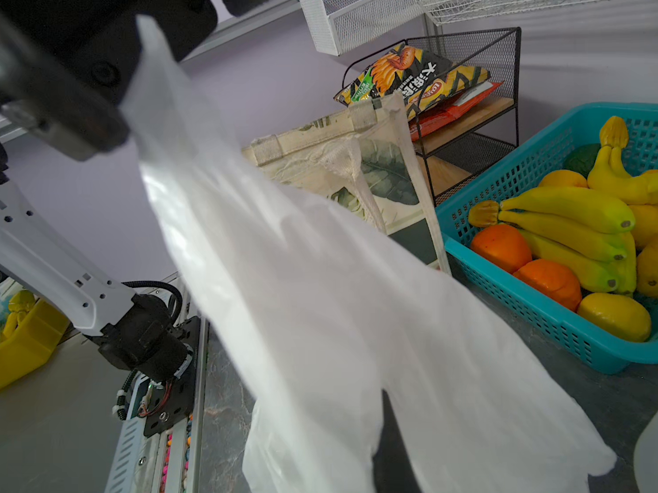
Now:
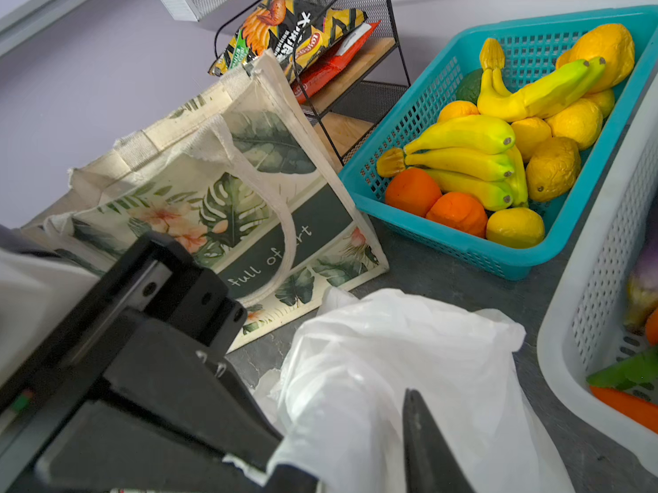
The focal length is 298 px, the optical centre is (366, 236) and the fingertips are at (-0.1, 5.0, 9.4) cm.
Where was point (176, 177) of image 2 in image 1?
[307, 182]
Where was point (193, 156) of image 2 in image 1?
[326, 168]
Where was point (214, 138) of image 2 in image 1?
[347, 157]
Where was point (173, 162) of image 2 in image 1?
[300, 167]
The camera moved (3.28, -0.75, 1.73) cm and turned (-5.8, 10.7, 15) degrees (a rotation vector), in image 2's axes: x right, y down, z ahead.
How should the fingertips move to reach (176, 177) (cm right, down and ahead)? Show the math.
Match in image 1: (307, 182)
Lens distortion: small
With the camera's turn undone = (307, 182) rotated by (5.8, -10.7, -15) degrees = (227, 172)
Parallax in x = 227 - 176 = 51 px
Pixels from centre = 227 - 366 = -139 px
Depth = (focal length * move right - pixels from centre * move ahead) / parallax = (298 * 3.28 - (-139) * 1.73) / 51 = (977.44 - (-240.47)) / 51 = 1217.91 / 51 = 23.9 cm
Right of the camera: about -15.3 cm
Down from the camera: about -4.4 cm
Offset = (right, down, depth) - fingertips = (-15.3, -4.4, 23.9) - (-0.1, 5.0, 9.4) = (-15.2, -9.4, 14.5) cm
Would closing now pinch that exact spot? no
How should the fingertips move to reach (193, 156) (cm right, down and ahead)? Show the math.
Match in image 1: (326, 168)
Lens distortion: small
With the camera's turn undone = (326, 168) rotated by (5.8, -10.7, -15) degrees = (244, 153)
Parallax in x = 244 - 193 = 51 px
Pixels from centre = 244 - 366 = -122 px
Depth = (focal length * move right - pixels from centre * move ahead) / parallax = (298 * 3.28 - (-122) * 1.73) / 51 = (977.44 - (-211.06)) / 51 = 1188.5 / 51 = 23.3 cm
Right of the camera: about -13.5 cm
Down from the camera: about -5.9 cm
Offset = (right, down, depth) - fingertips = (-13.5, -5.9, 23.3) - (-0.1, 5.0, 9.4) = (-13.4, -10.9, 13.9) cm
Would closing now pinch that exact spot? no
